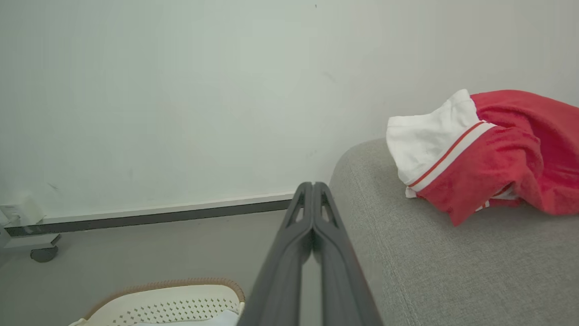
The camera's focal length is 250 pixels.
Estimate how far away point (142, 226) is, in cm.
84.9
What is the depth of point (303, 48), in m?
0.614
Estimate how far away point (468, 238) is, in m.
0.247
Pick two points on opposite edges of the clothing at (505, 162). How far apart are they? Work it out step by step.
Actual size ~ 12.3 cm
Endpoints: (501, 90), (508, 205)
Size in the image = sqrt((508 - 501)**2 + (205 - 90)**2) = 115 px
